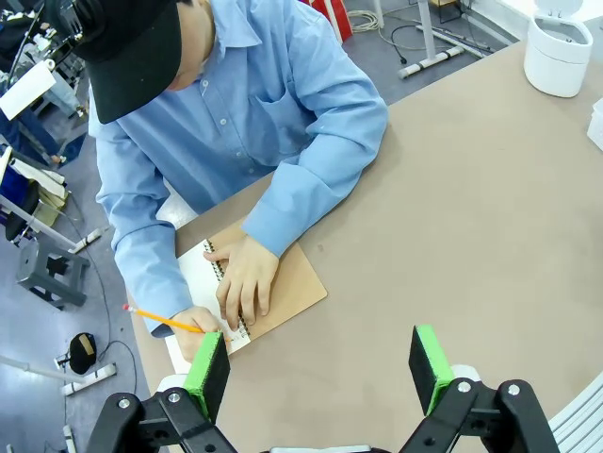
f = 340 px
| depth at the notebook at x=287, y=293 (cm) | 51.2 |
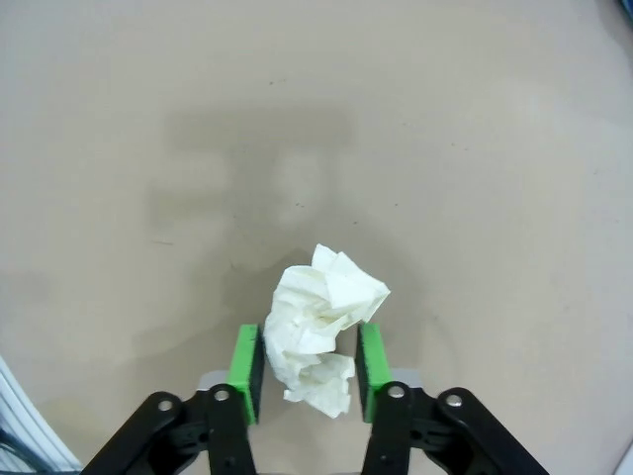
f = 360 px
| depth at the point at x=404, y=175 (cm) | 15.5 |
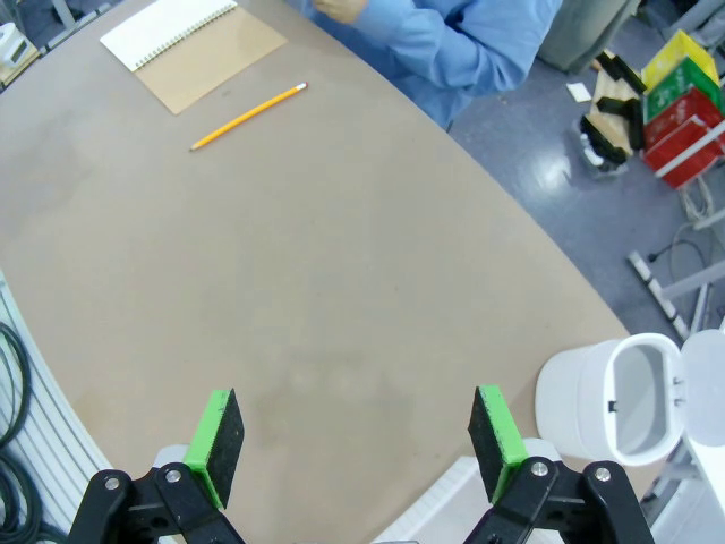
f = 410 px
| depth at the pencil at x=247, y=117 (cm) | 49.9 |
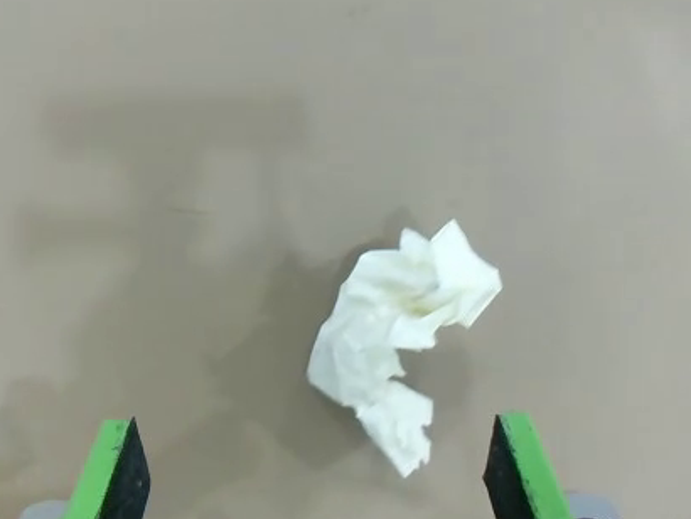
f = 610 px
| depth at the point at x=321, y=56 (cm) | 18.7 |
